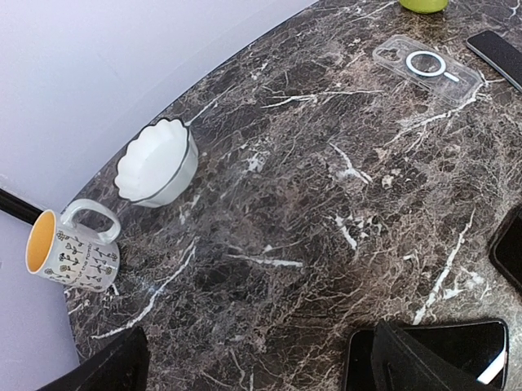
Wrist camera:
### If the image were rotated by 180 degrees, would the white cup lie to the right or left of the phone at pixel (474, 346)?
a) right b) left
a

### From the camera's view, which way should the phone not be slid if it is meant to get closer to the white cup sideways: right or left?
a) left b) right
b

### With y measured upward from the image's bottom edge, is the y of the white cup greater than the y of the phone?
a) no b) yes
b

### Does the white cup fail to be nearer the camera than the phone?
a) yes b) no
a

